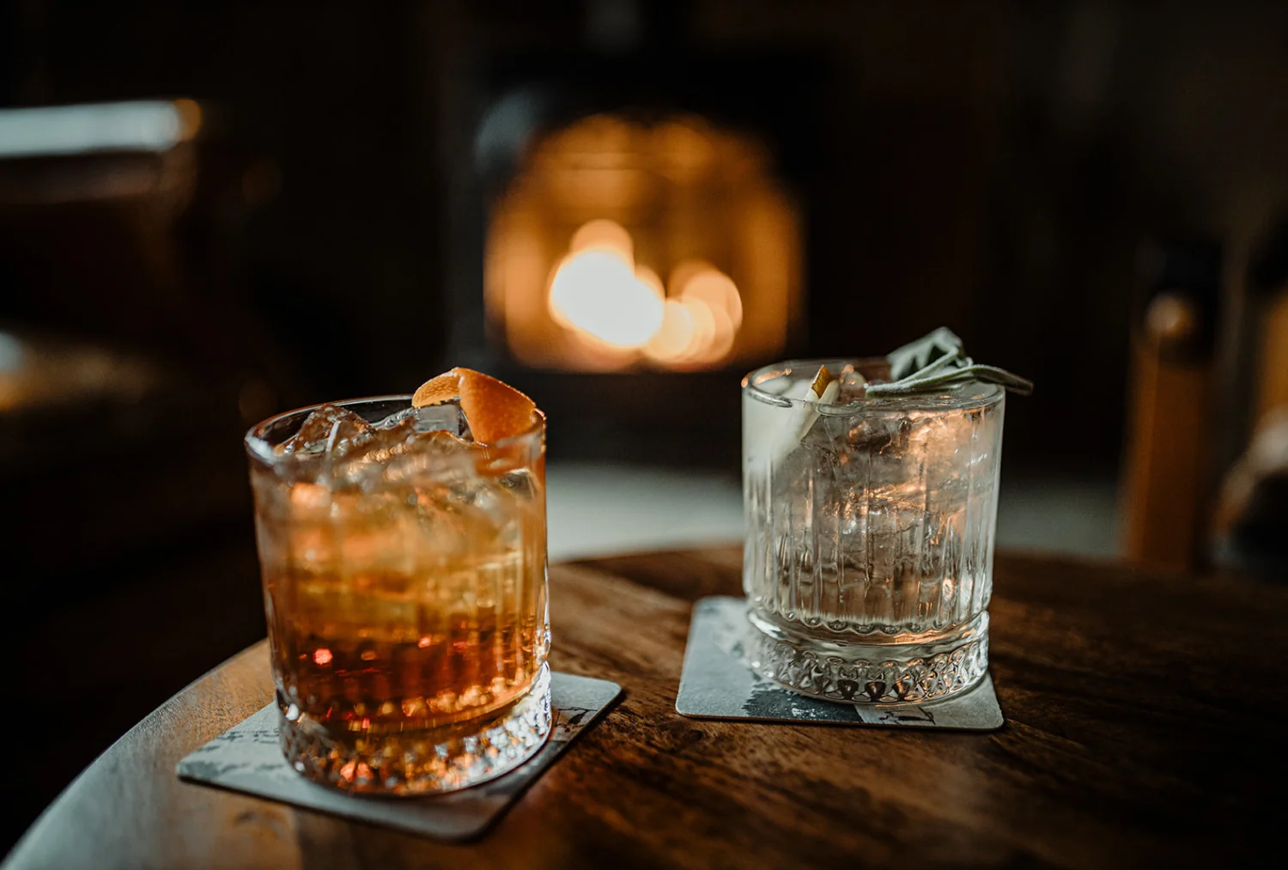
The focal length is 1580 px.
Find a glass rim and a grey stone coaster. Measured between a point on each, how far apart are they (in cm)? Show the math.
Glass rim: at (304, 411), depth ≈ 45.5 cm
Grey stone coaster: at (411, 815), depth ≈ 40.1 cm
Gap in the image plane ≈ 11.0 cm
Depth gap = 45.5 − 40.1 = 5.4 cm
Straight-line distance = √(gap in the image plane² + depth gap²) = √(11.0² + 5.4²) = 12.3 cm
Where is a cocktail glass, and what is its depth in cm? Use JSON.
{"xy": [404, 593], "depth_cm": 41.4}
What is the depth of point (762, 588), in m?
0.488
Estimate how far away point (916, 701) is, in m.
0.463
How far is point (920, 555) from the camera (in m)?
0.461
